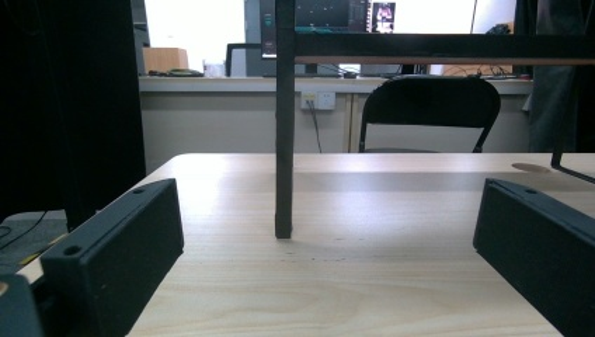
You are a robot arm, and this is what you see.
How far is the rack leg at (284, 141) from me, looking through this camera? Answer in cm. approx. 26.7 cm
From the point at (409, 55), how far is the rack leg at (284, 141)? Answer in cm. approx. 13.6 cm
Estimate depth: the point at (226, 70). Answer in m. approx. 2.135 m
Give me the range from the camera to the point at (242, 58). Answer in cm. approx. 215.6 cm
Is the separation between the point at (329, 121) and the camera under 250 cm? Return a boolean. true
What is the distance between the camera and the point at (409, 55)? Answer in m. approx. 0.272 m
